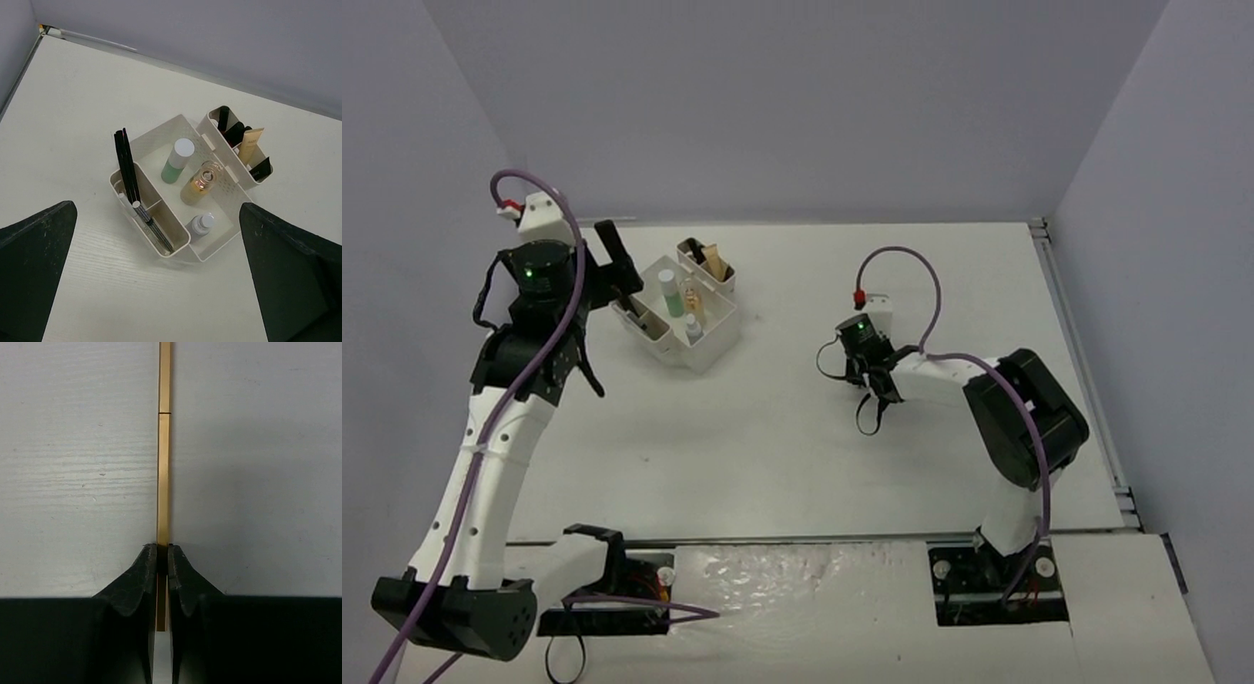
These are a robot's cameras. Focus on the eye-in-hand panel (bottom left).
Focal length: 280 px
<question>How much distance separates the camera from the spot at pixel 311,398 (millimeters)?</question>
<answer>143 mm</answer>
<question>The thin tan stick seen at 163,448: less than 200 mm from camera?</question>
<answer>yes</answer>
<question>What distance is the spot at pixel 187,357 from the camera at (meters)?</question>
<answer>0.142 m</answer>
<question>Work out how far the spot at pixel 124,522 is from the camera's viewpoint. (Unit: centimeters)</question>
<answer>15.0 cm</answer>
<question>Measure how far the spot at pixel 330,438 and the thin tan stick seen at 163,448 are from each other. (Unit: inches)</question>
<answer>3.3 in</answer>
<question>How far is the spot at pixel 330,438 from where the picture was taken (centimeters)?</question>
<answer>14.4 cm</answer>
